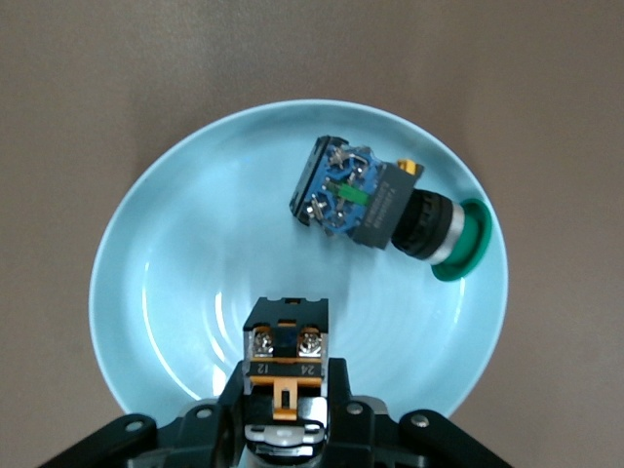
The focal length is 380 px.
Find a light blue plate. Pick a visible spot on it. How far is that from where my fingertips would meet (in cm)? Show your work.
Where the fingertips would meet: pixel (291, 381), depth ≈ 16.4 cm
Light blue plate: pixel (202, 239), depth ≈ 16.6 cm
Ahead = object depth − fingertip depth = 16.6 − 16.4 = 0.2 cm
Right of the fingertips ≈ -3.9 cm
Down from the fingertips ≈ -6.2 cm
Distance = √(ahead² + right² + down²) = √(0.2² + (-3.9)² + (-6.2)²) = 7.3 cm
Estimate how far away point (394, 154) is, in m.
0.16
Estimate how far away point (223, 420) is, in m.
0.12
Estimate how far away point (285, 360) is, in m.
0.13
